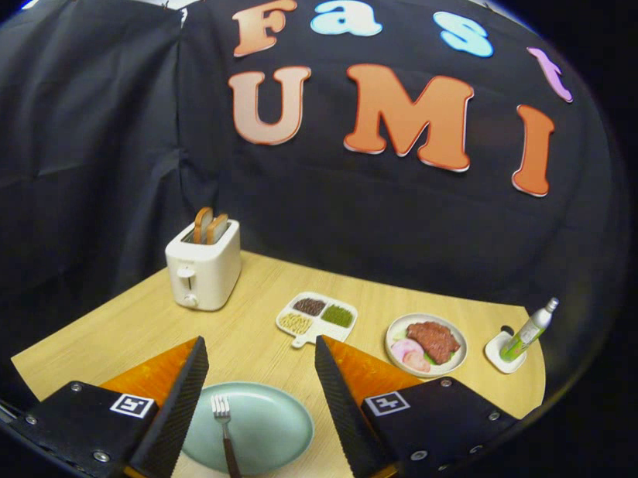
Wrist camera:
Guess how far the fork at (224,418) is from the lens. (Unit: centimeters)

26.3 cm.

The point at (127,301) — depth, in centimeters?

47.2 cm.

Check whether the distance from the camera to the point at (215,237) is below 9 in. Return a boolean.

False

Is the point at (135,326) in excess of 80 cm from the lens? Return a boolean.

False

